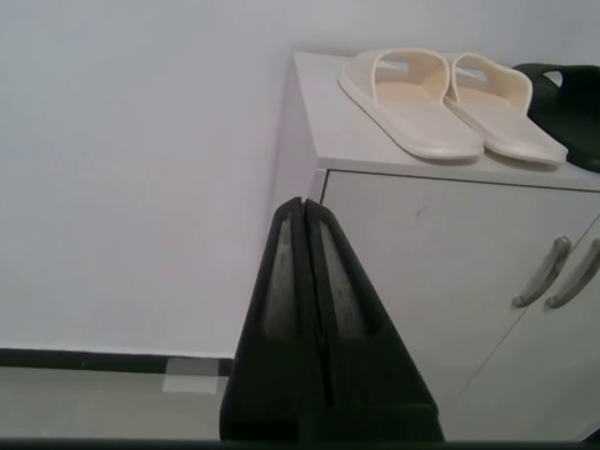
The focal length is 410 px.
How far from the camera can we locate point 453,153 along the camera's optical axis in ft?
1.162

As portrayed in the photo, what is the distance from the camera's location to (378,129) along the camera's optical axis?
0.399 m

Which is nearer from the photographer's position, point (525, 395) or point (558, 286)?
point (558, 286)

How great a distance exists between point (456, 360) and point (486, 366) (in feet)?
0.166

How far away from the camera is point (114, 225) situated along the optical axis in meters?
0.725

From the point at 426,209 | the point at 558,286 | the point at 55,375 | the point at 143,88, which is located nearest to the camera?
the point at 426,209

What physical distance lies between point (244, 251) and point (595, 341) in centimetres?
55.8

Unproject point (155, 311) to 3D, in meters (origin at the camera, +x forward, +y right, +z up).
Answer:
(0.871, -0.318, -0.191)

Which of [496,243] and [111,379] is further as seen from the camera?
[111,379]

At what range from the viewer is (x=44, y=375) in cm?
92.9

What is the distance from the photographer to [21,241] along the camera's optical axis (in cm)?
72.5

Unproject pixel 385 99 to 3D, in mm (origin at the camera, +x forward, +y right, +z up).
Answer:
(428, 87, 129)

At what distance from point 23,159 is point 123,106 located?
198 mm

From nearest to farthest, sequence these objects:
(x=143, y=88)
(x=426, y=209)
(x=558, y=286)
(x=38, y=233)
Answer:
(x=426, y=209) < (x=558, y=286) < (x=143, y=88) < (x=38, y=233)

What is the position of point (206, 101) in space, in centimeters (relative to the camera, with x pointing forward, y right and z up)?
(61.8, -14.4, 18.9)

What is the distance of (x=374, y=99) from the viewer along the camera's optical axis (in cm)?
41.4

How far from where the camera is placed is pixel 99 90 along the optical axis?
1.934 ft

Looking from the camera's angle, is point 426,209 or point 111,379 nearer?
point 426,209

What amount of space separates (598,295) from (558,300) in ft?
0.192

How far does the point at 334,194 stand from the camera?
1.176ft

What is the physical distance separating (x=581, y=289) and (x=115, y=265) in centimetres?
74.4

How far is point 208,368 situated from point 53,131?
65.7 cm

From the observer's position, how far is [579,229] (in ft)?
1.406
